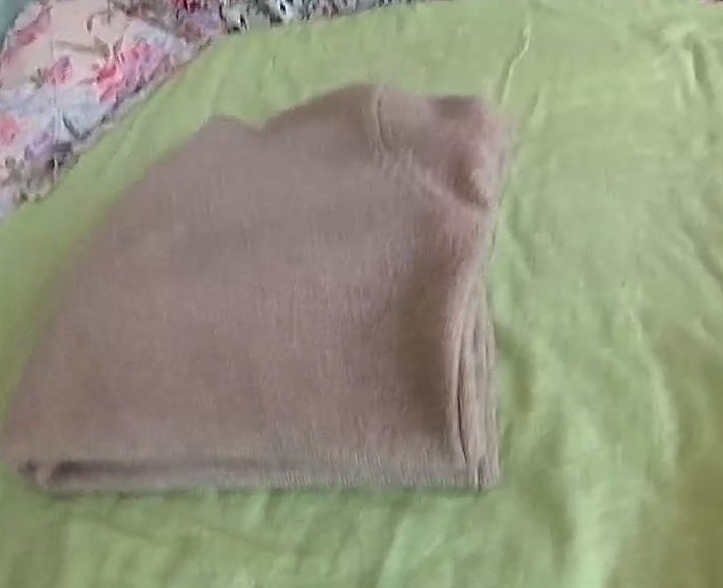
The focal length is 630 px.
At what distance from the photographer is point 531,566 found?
195 mm

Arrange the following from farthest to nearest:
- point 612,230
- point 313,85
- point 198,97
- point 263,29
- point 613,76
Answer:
point 263,29 → point 198,97 → point 313,85 → point 613,76 → point 612,230

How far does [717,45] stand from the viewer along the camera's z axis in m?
0.443

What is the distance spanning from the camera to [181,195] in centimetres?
34.3

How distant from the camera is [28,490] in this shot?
286mm

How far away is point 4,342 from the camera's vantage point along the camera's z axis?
0.411 m

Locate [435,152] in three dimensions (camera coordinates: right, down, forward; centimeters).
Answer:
(3.7, -7.3, 31.2)

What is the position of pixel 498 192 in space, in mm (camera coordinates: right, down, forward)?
(81, -63, 370)

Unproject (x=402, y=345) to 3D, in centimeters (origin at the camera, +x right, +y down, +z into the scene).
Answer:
(1.5, 1.9, 23.4)

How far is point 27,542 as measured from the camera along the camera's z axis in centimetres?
26.1

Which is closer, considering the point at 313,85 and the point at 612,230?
the point at 612,230

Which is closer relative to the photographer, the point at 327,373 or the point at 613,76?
the point at 327,373

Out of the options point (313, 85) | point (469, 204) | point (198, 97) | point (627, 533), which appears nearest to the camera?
point (627, 533)

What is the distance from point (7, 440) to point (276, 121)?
293 millimetres

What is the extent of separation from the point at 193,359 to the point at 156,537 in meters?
0.078

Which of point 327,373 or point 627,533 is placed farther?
point 327,373

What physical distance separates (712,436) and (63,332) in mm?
297

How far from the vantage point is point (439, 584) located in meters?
0.198

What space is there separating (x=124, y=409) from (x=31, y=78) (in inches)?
22.16

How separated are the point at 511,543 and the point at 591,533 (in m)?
0.030

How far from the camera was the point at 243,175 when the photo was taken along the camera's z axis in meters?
0.344

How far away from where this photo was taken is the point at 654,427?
0.228 meters

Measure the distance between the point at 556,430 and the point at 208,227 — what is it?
19.0cm
